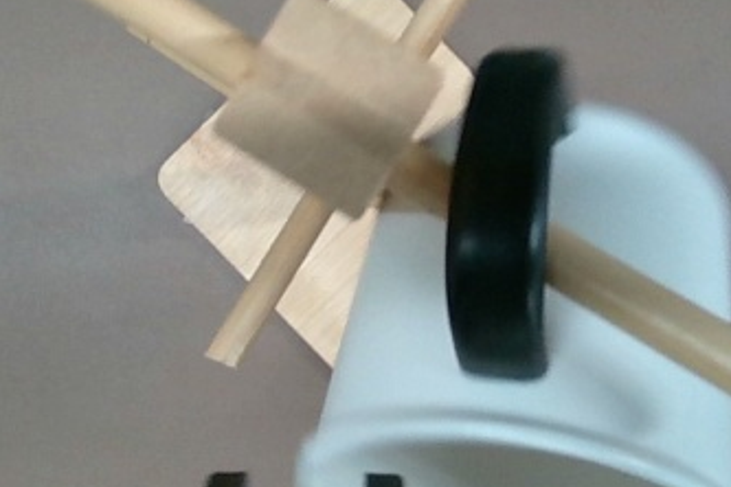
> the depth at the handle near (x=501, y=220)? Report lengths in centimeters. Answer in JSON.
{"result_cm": 13}
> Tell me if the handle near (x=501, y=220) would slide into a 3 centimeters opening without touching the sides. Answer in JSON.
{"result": true}
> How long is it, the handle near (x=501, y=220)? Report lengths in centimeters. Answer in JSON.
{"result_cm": 6}
